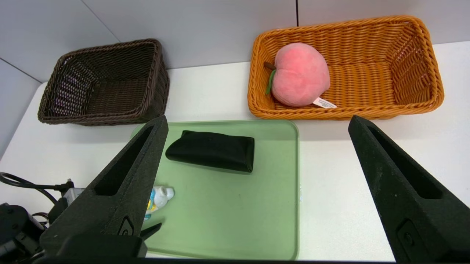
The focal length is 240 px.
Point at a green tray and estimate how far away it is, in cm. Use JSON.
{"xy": [229, 216], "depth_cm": 43.4}
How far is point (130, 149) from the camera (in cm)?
9.2
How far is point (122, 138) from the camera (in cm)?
57.7
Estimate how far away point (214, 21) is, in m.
0.48
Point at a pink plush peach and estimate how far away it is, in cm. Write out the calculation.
Location: (301, 81)
Edge pixels: (275, 72), (329, 78)
Size in the image = sqrt((329 - 275)^2 + (78 - 72)^2) = 54 px
Actual size: about 10.1 cm
Depth = focal length * actual size / size in the image = 240 * 10.1 / 54 = 44.9 cm
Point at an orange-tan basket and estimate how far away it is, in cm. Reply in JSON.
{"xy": [376, 50], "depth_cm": 46.2}
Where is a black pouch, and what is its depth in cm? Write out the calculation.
Location: (213, 149)
Edge pixels: (170, 145), (253, 155)
Size in the image = sqrt((253 - 170)^2 + (155 - 145)^2) = 84 px
Actual size: about 17.0 cm
Depth = focal length * actual size / size in the image = 240 * 17.0 / 84 = 48.6 cm
